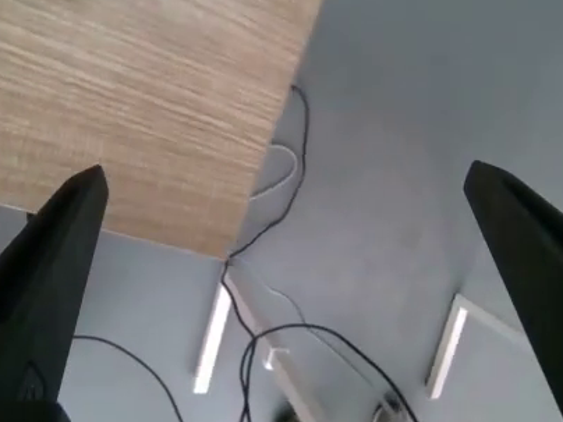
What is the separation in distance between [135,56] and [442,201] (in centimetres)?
115.7

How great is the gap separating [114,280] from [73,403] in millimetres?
301

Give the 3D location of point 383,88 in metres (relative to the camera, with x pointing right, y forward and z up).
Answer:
(0.250, 1.132, 0.303)

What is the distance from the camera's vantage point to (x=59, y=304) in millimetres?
88

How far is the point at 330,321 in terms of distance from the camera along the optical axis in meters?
1.23

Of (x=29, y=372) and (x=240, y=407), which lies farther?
(x=240, y=407)

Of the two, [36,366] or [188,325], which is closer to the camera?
[36,366]

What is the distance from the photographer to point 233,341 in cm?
109.8

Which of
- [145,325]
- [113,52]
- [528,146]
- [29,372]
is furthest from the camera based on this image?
[528,146]

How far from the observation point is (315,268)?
117.4 cm

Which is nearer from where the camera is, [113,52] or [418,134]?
[113,52]

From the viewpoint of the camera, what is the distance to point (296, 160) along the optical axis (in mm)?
1092

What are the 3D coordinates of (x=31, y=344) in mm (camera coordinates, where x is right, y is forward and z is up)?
(-43, 75, -23)

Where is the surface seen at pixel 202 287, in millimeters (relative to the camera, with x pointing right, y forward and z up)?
(-182, 1038, -176)

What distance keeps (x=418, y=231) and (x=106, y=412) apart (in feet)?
2.99

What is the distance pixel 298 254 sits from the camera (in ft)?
3.76

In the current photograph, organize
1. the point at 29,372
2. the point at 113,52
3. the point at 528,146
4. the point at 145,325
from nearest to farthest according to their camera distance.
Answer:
the point at 29,372, the point at 113,52, the point at 145,325, the point at 528,146

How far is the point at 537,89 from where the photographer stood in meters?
1.30

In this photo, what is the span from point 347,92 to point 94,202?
1050 millimetres

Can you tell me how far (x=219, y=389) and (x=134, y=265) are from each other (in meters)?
0.39

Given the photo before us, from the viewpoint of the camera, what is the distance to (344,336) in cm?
125.7

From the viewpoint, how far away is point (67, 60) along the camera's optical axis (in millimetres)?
234

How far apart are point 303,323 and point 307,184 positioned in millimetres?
367
